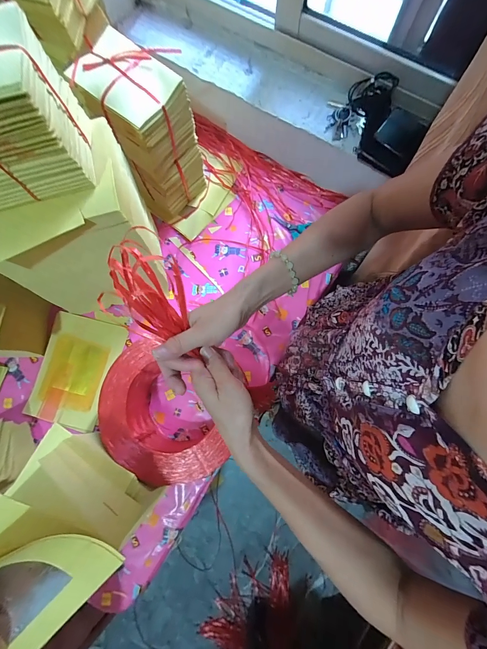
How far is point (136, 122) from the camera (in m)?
0.55
